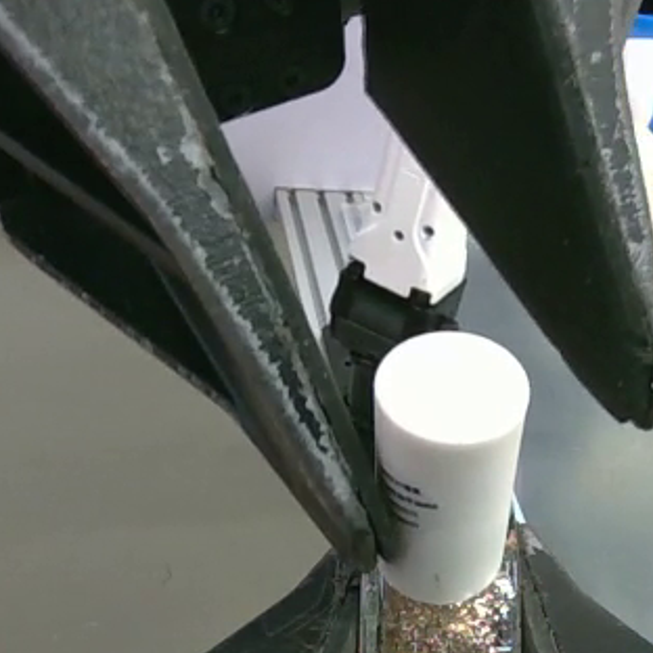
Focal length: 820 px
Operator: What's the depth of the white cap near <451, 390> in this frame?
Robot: approx. 7.9cm
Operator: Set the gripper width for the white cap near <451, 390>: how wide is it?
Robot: approx. 1.4cm
